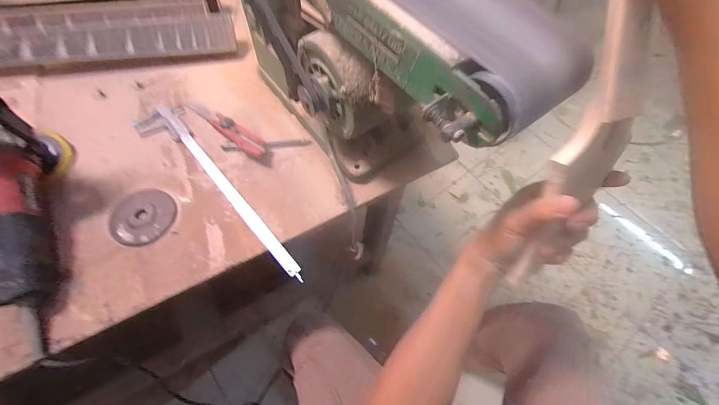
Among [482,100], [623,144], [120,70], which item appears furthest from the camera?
[120,70]

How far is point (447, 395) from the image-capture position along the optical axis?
355 mm

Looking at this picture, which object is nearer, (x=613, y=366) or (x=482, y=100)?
(x=482, y=100)

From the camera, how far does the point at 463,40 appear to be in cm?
27.0

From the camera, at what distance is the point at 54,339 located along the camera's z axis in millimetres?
395

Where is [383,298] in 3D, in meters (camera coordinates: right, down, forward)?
(0.086, 0.352, 1.188)

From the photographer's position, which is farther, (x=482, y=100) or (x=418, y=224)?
(x=418, y=224)

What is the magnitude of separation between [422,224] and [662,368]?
897 mm

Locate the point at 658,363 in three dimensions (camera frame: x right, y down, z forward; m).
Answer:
(0.983, 0.530, 1.070)

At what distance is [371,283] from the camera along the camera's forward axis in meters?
1.172

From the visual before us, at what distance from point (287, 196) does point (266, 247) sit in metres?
0.095

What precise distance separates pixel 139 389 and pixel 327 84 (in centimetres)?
92.6

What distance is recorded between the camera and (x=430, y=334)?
0.368 meters

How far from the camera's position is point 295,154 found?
53.8 cm

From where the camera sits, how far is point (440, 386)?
355mm

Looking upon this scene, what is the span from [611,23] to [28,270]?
2.117ft

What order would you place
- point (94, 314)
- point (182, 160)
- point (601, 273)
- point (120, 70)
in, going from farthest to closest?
point (601, 273), point (120, 70), point (182, 160), point (94, 314)

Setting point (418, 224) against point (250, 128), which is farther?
point (418, 224)

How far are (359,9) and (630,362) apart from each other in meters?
1.336

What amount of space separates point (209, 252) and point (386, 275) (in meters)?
0.833

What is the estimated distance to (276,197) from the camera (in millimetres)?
506

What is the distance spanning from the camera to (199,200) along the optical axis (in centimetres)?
48.9

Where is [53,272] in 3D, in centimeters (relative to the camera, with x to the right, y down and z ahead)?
(-39.1, 8.9, 41.5)
